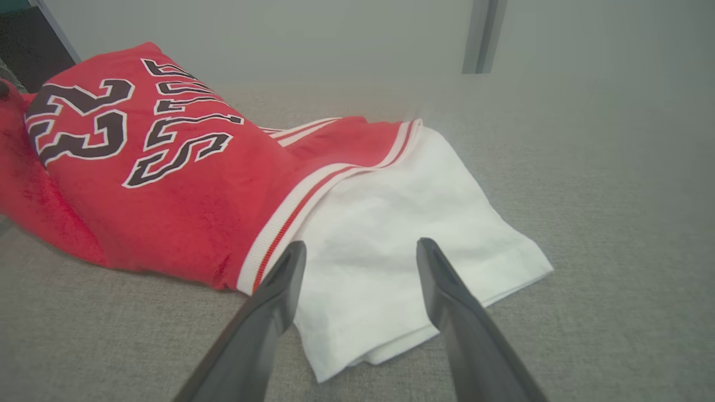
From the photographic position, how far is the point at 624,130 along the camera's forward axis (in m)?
0.230

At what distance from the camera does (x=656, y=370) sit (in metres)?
0.103

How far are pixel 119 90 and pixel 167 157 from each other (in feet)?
0.294

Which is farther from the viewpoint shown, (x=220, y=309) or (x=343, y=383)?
(x=220, y=309)

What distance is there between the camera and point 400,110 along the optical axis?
0.279 m

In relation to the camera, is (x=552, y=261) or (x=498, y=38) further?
(x=498, y=38)

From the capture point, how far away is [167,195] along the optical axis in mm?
158

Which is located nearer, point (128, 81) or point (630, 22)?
point (128, 81)

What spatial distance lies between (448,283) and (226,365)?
0.058m

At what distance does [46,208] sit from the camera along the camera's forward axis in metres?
0.163

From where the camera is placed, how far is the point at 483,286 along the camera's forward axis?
0.134 meters

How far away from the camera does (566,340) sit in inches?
4.59

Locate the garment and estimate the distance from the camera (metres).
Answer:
[168,183], 0.161 metres

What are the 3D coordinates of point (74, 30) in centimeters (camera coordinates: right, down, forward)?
(-67.9, -40.7, 62.0)

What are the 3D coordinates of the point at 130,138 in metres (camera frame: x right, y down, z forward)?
(-0.151, -0.041, 0.180)

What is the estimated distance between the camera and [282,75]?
65.4 centimetres

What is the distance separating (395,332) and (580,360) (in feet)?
0.255

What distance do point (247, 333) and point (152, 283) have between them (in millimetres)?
120
